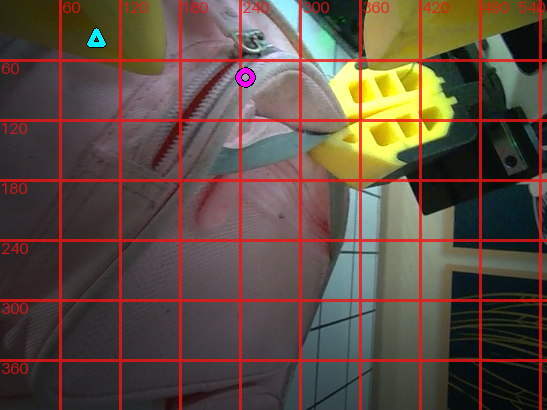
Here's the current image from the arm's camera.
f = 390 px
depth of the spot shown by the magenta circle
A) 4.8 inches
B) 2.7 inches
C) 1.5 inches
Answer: A) 4.8 inches
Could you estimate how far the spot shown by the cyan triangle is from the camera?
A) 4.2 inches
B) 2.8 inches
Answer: B) 2.8 inches
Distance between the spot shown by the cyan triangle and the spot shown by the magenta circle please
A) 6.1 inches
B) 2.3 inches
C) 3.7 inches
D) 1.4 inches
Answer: B) 2.3 inches
